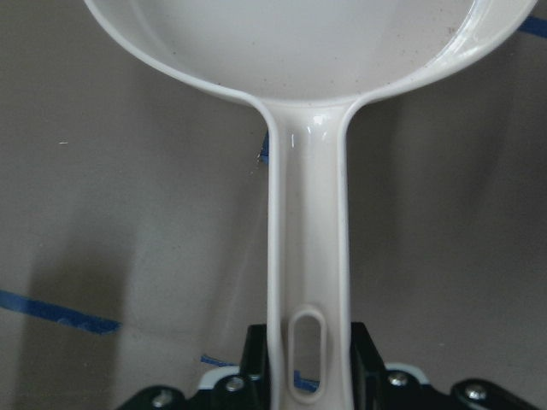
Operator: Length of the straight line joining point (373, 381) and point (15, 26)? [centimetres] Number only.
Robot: 28.0
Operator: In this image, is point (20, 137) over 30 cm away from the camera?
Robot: Nope.
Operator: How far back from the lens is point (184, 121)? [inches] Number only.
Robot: 9.6
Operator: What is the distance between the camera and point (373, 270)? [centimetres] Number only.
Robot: 24.7
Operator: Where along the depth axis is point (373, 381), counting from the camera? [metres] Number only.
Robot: 0.113
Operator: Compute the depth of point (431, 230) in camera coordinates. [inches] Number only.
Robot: 9.7
